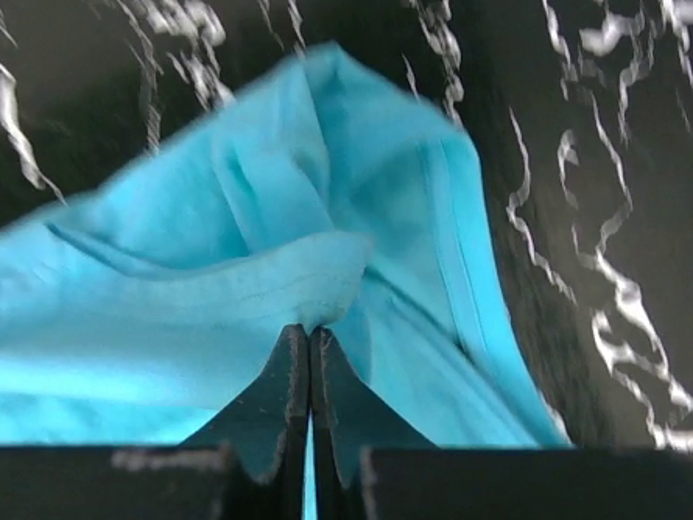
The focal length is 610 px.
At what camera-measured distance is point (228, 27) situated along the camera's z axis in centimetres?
25.8

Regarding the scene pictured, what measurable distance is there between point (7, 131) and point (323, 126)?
0.477 feet

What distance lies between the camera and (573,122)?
0.835 ft

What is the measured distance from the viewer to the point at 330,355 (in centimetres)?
12.2

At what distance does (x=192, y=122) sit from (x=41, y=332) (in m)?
0.117

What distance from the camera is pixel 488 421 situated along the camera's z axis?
0.831 ft

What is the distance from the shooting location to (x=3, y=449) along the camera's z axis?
0.111ft

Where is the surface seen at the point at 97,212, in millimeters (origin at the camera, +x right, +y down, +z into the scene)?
(-110, -21, 263)

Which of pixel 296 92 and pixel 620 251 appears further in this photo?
pixel 620 251

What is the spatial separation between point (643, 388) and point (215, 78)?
0.227 m

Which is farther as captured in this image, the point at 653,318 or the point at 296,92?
the point at 653,318

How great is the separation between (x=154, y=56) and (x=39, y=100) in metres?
0.057

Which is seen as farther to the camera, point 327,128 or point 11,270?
point 11,270

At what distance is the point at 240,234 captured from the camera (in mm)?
252

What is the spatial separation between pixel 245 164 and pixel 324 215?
0.038 metres

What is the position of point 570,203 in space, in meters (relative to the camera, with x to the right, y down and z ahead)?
(0.093, -0.024, 0.258)

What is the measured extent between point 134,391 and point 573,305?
19.2cm

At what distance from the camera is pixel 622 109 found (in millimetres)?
253

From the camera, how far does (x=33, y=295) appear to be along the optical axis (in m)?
0.271

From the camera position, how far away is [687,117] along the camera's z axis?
25.2cm

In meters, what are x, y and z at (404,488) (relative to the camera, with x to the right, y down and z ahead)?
(0.003, 0.012, 0.033)
